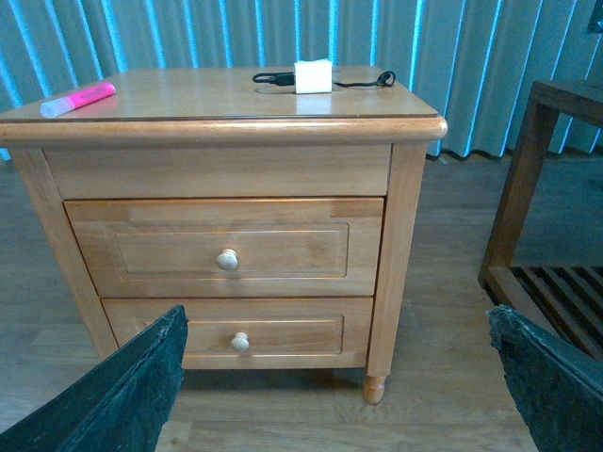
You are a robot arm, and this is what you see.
gripper has to go left to reach the drawer at (179, 250)? (yes/no)
=> Yes.
Do you know how far the fingertips are from the round pale knob at (227, 260) (millimeters)?
=> Approx. 358 millimetres.
What's the camera depth reading for the nightstand at (405, 235) (millimeters)?
=> Approx. 453 millimetres.
Work out how far the gripper fingertips are from the white charger block at (313, 75). Use millimeters.
=> Approx. 430 millimetres.
